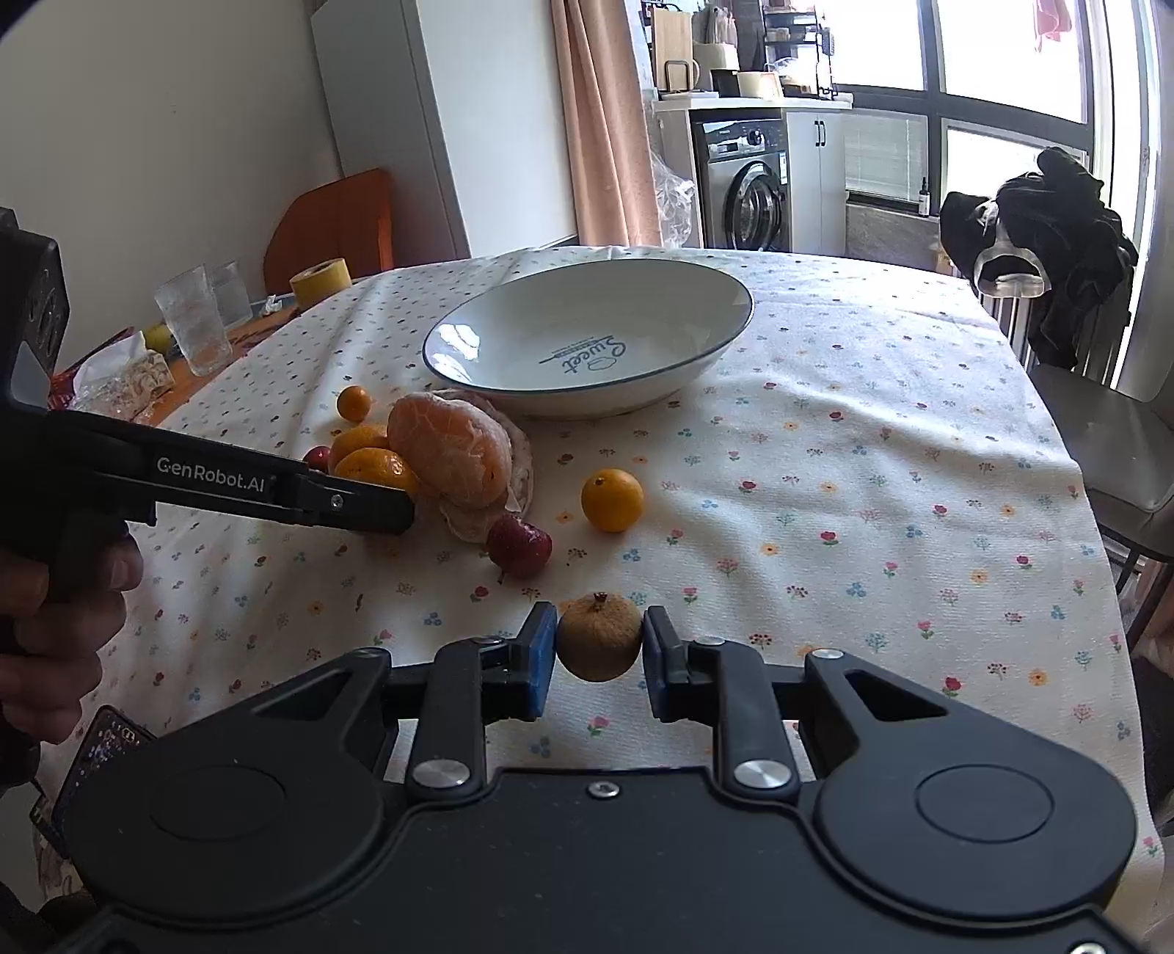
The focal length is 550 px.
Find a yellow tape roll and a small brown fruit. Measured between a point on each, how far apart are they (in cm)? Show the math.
Yellow tape roll: pixel (320, 279), depth ≈ 59.8 cm
Small brown fruit: pixel (600, 637), depth ≈ 12.3 cm
Offset across the image ≈ 46.6 cm
Depth offset = 59.8 − 12.3 = 47.5 cm
Distance = √(offset across the image² + depth offset²) = √(46.6² + 47.5²) = 66.5 cm
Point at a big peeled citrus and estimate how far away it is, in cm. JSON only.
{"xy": [452, 448], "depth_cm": 22.6}
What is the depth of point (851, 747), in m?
0.062
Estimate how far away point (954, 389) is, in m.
0.276
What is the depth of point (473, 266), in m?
0.615
